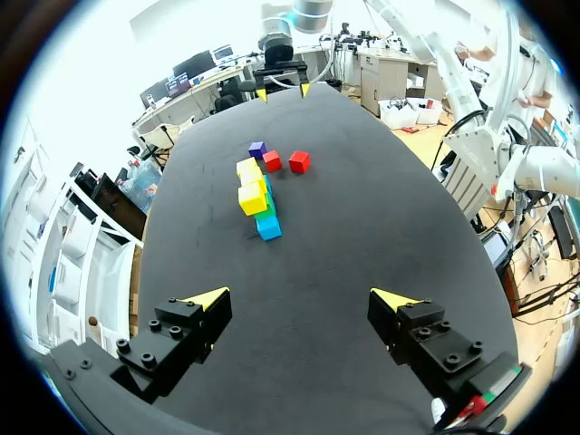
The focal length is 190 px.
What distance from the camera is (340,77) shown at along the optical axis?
2.133 m

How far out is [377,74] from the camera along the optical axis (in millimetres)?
1385

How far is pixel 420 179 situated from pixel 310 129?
1.005ft

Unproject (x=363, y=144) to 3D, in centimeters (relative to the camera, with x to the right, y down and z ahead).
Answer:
(15.2, -18.1, 40.3)

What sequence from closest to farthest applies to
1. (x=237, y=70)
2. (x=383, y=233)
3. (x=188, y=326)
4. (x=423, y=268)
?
1. (x=188, y=326)
2. (x=423, y=268)
3. (x=383, y=233)
4. (x=237, y=70)

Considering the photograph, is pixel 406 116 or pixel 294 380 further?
pixel 406 116

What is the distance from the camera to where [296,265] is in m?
0.279

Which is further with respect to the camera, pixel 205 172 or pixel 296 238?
pixel 205 172

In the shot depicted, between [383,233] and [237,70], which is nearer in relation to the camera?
[383,233]

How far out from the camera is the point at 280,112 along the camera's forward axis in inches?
21.89

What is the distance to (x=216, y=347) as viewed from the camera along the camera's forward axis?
8.82 inches

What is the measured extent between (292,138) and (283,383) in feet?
1.673

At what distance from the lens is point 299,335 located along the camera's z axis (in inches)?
8.79

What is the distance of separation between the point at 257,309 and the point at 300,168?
26.9cm

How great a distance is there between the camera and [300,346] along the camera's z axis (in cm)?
21.4

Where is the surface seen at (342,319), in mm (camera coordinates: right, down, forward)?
(57, 130, 226)

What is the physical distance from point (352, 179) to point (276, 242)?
0.601 feet

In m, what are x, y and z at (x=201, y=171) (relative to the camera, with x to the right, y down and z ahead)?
(-0.261, -0.135, 0.454)

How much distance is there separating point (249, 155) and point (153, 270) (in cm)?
35.6

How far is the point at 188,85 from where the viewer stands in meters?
1.720

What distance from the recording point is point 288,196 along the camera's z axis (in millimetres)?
353

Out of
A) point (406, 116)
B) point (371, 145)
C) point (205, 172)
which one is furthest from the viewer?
point (406, 116)

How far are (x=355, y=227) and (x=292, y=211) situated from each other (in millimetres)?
112
